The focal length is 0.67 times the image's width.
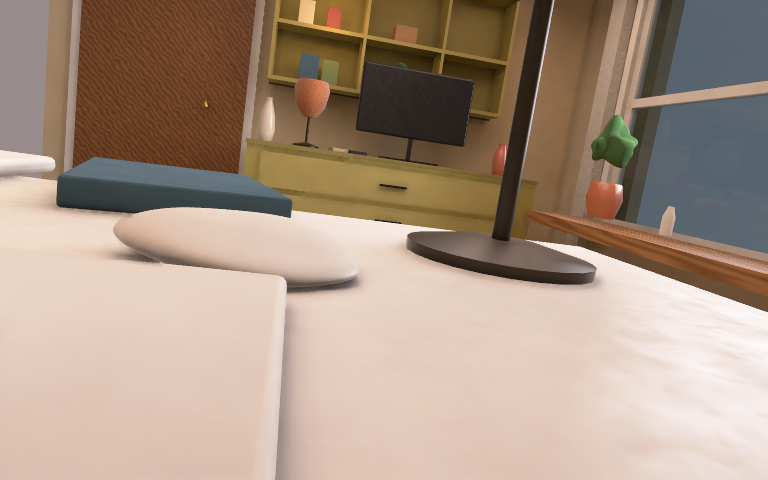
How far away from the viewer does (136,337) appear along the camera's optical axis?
159 mm

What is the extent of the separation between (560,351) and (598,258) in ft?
1.37

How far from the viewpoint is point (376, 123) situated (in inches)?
157.69

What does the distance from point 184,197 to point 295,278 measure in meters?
0.23

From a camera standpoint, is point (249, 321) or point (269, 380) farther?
point (249, 321)

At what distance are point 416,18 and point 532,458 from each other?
4725 mm

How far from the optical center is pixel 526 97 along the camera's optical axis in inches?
18.81

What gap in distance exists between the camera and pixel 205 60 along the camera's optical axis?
13.870 ft

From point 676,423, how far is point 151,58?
4674mm

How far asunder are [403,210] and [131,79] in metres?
2.42

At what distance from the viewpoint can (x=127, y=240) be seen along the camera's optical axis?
29.1 cm

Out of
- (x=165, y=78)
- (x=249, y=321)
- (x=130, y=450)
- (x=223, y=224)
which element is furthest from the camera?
(x=165, y=78)

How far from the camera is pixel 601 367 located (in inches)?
9.46

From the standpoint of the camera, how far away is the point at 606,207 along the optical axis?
3.23 m

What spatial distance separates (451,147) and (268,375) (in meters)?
4.73

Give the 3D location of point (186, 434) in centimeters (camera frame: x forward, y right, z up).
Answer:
(11.2, -4.2, -4.2)

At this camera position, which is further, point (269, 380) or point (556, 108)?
point (556, 108)

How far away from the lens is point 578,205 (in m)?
4.15

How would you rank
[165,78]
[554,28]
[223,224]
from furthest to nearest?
1. [554,28]
2. [165,78]
3. [223,224]

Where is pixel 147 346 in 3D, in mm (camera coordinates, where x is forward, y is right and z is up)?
(154, -69, -31)

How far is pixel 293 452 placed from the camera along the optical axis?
5.42 inches

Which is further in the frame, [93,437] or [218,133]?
[218,133]

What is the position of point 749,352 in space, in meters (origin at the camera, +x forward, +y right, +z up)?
(0.305, 0.213, -0.065)
